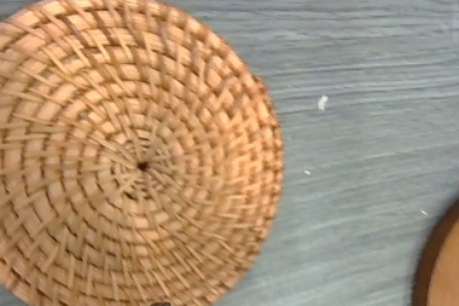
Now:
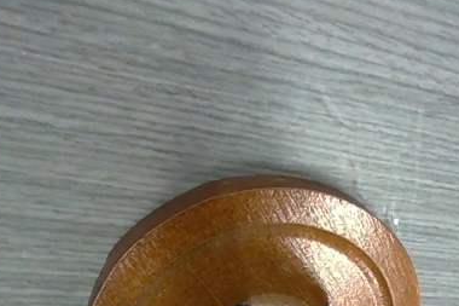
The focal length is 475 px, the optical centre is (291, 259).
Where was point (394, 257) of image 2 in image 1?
out of view
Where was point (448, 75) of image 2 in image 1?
out of view
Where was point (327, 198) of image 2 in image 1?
out of view
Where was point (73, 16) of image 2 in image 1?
out of view
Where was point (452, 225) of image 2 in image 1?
out of view
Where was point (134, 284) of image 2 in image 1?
out of view
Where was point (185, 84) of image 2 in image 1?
out of view
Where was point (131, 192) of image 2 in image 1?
out of view
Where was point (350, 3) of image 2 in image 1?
out of view
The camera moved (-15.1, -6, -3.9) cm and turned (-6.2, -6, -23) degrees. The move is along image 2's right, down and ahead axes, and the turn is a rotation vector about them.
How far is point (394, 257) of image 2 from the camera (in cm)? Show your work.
Match in image 1: out of view, so can't triangulate
Estimated depth: about 14.7 cm
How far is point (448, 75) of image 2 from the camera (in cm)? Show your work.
Match in image 1: out of view, so can't triangulate
Estimated depth: about 13.8 cm
